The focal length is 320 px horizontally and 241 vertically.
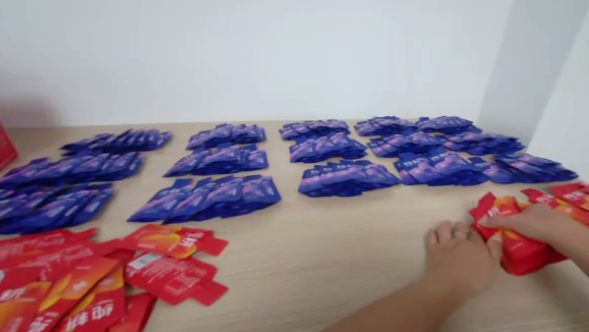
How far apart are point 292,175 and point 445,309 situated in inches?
16.19

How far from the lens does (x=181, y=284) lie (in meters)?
0.407

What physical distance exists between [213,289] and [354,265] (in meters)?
0.170

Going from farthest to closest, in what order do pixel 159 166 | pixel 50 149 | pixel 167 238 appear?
pixel 50 149, pixel 159 166, pixel 167 238

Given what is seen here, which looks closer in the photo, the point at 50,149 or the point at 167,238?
the point at 167,238

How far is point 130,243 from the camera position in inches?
19.00

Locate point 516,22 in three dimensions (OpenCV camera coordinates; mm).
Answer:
(687, -591, 834)

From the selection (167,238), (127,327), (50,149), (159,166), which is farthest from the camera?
(50,149)

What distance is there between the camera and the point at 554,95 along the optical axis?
0.763m

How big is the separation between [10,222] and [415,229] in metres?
0.582

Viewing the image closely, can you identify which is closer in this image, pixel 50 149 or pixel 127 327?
pixel 127 327

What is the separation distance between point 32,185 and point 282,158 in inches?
17.40

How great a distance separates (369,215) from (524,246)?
0.726 ft

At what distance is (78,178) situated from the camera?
66.3cm

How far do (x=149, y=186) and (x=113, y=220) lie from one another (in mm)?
116

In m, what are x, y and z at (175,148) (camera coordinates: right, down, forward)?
(-0.278, -0.059, 0.816)

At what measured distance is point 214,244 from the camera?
475 mm

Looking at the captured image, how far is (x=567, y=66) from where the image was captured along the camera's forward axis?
713 mm

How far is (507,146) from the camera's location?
0.709 m

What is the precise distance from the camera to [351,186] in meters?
0.566

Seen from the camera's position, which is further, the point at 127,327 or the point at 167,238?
the point at 167,238

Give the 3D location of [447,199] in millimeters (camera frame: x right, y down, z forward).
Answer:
(275, 80, 544)

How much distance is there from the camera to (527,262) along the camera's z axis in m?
0.360
